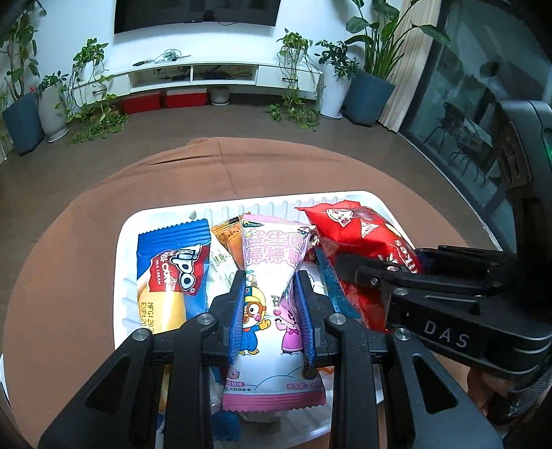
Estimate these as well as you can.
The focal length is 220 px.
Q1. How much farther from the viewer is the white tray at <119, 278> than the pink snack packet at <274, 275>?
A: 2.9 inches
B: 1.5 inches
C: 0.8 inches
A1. B

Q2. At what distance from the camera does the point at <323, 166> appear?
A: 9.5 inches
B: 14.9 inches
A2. B

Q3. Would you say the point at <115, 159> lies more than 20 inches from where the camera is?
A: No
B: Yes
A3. B

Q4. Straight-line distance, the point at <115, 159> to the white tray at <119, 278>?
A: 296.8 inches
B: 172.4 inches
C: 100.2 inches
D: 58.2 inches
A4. D

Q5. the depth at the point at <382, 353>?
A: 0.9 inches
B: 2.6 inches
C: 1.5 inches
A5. B

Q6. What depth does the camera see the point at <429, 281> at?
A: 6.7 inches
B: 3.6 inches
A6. B

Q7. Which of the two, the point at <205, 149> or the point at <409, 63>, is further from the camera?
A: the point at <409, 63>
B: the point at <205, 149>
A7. A

